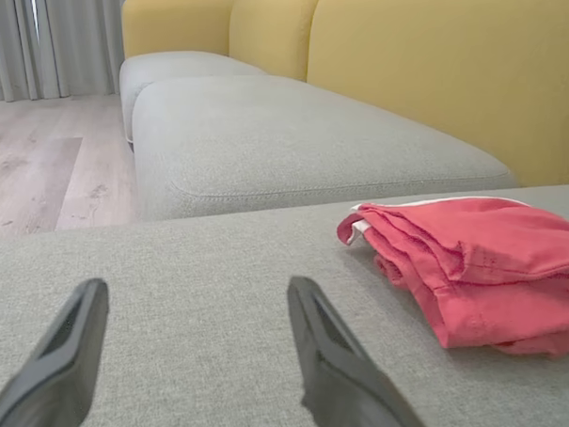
### How far from pixel (39, 285) is the yellow backrest at (533, 37)?
roughly 32.2in

### Please determine how far apart pixel (468, 67) and pixel (500, 263) are.
roughly 30.7in

### Find out if the yellow backrest at (533, 37) is farther than 79in from the camera
Yes or no?
no

